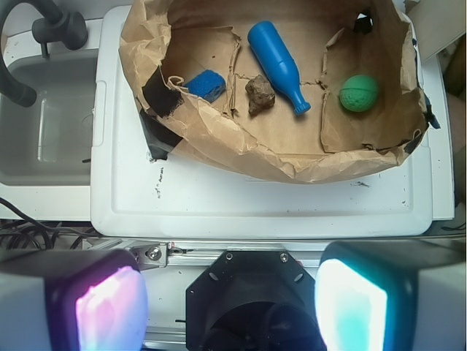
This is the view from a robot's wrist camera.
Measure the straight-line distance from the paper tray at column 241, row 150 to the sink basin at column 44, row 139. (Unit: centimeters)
36 centimetres
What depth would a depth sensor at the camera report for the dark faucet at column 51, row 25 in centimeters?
27 centimetres
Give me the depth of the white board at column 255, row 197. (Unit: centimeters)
28 centimetres
